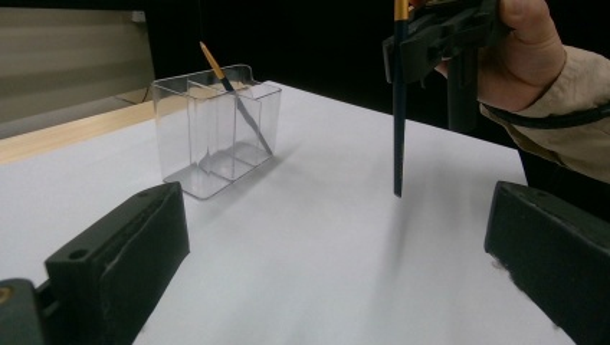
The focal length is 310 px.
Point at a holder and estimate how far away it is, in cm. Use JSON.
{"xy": [216, 135], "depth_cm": 27.6}
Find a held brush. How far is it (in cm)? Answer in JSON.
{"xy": [397, 114], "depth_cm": 19.1}
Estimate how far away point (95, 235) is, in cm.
6.3
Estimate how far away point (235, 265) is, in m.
0.236
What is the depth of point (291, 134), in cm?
45.6
